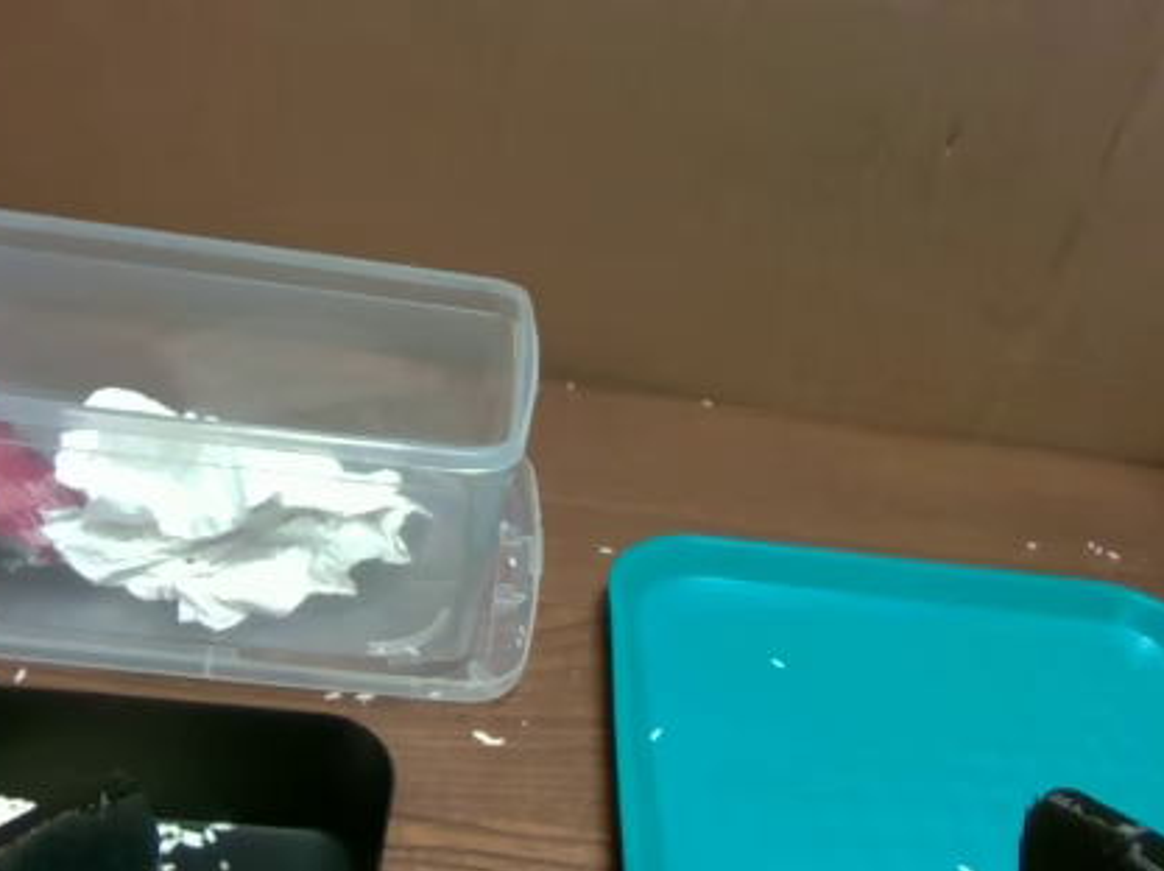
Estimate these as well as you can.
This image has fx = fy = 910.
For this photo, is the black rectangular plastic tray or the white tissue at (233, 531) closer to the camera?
black rectangular plastic tray
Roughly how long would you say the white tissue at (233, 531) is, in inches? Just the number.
5.0
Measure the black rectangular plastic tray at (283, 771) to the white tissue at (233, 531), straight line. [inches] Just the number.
3.8
